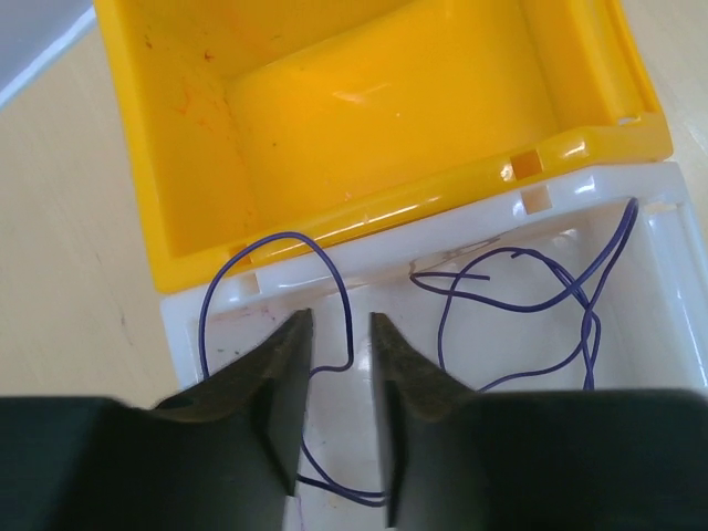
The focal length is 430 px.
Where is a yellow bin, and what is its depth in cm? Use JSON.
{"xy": [333, 121], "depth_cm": 21.1}
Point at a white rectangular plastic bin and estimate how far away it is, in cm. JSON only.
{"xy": [653, 306], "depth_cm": 14.4}
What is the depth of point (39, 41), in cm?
25.6
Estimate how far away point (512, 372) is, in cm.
19.0
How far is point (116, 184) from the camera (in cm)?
24.8
